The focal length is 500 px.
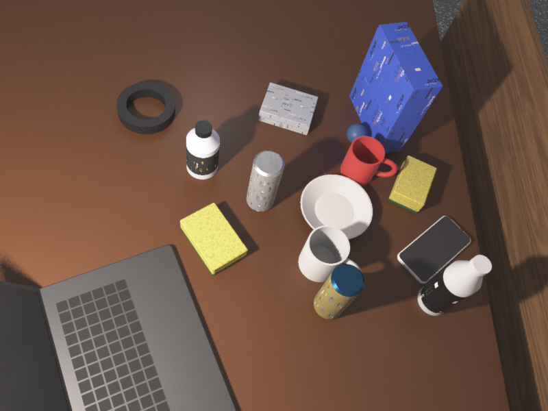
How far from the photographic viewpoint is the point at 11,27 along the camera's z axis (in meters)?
1.08

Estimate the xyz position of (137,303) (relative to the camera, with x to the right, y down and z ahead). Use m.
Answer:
(-0.224, 0.161, 0.826)

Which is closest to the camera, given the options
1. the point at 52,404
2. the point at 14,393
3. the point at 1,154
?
the point at 14,393

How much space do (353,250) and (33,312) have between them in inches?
21.68

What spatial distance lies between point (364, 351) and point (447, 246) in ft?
0.89

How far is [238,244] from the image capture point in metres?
0.88

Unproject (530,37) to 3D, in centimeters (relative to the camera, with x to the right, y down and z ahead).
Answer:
(53.4, -35.0, 104.9)

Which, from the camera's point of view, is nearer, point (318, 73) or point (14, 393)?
point (14, 393)

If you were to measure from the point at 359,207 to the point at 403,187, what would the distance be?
95 mm

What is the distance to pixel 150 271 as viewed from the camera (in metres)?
0.85

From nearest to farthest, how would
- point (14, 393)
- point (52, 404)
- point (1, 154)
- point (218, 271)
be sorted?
point (14, 393) → point (52, 404) → point (218, 271) → point (1, 154)

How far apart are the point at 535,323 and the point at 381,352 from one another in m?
0.33

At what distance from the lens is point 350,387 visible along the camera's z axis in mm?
824

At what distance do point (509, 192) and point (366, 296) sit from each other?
42.6 centimetres

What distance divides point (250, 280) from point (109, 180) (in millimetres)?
323

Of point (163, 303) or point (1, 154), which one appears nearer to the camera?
point (163, 303)

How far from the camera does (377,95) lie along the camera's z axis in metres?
1.00

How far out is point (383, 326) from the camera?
0.88 metres

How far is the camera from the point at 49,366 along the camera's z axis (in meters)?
0.74

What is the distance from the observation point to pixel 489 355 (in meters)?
0.88

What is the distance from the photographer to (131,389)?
30.06 inches

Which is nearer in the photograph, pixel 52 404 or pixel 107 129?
pixel 52 404

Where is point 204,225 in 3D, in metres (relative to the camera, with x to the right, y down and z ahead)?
(-0.123, 0.036, 0.890)
